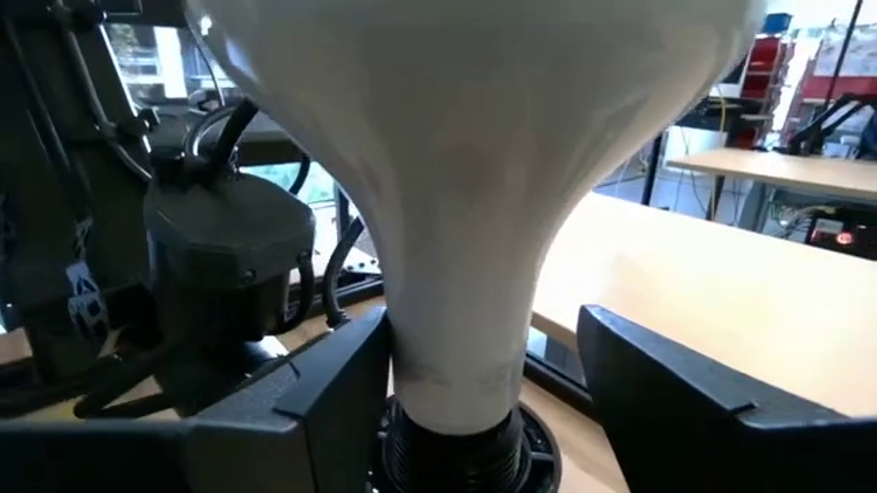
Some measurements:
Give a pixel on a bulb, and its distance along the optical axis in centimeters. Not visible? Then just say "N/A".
(466, 178), 6.5 cm
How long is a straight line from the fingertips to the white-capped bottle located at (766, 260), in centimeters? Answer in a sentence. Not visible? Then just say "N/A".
N/A
